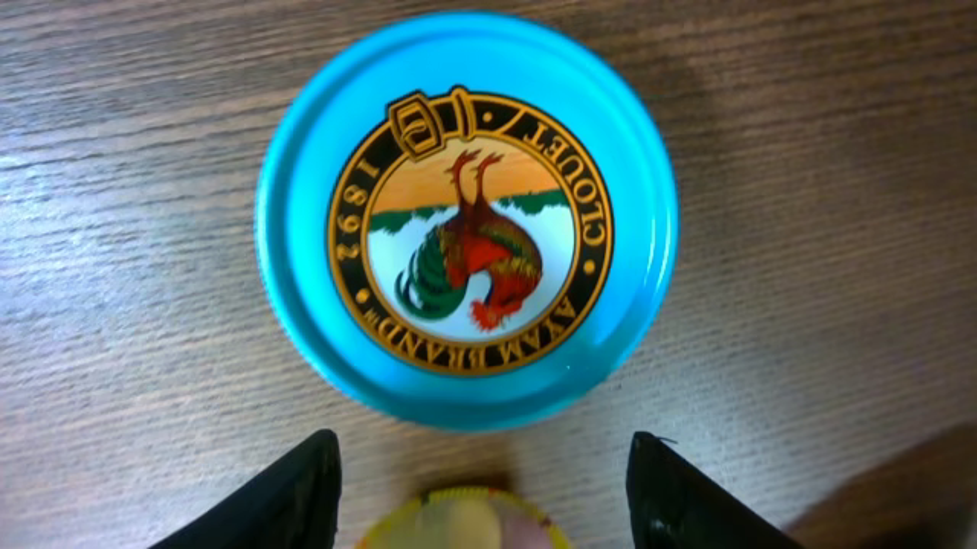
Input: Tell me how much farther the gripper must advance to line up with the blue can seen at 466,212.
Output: 0.9 cm.
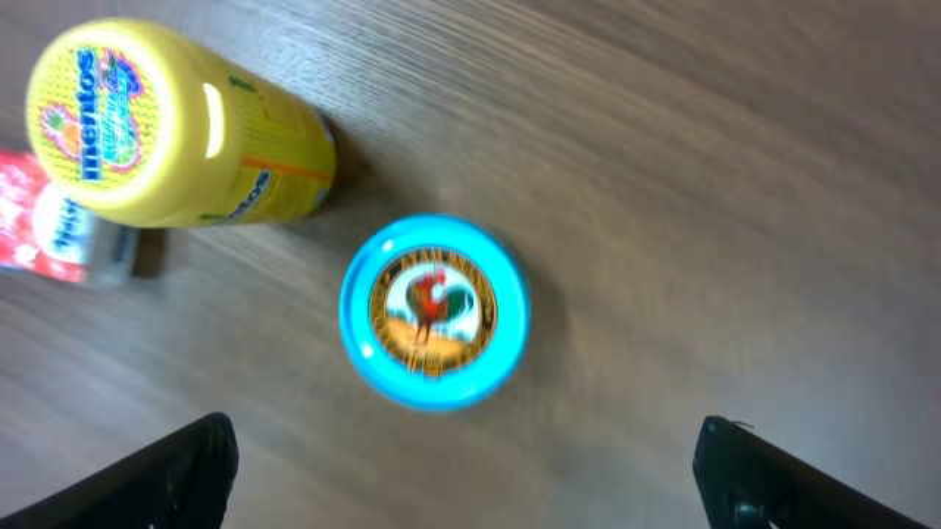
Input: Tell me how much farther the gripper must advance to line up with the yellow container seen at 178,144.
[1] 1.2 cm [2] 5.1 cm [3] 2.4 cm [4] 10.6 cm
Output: [2] 5.1 cm
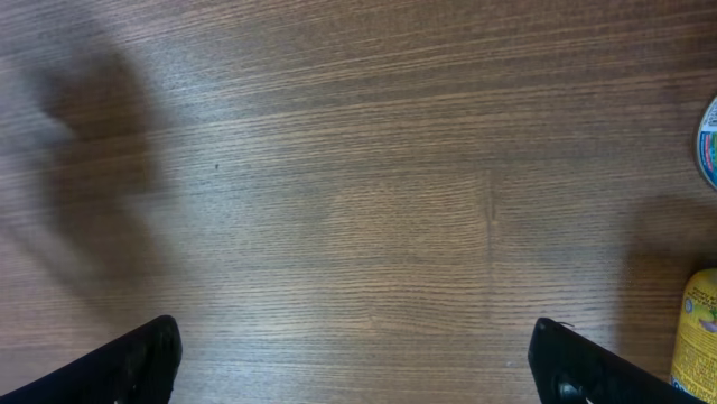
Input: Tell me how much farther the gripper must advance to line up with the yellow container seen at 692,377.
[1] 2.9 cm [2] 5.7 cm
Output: [2] 5.7 cm
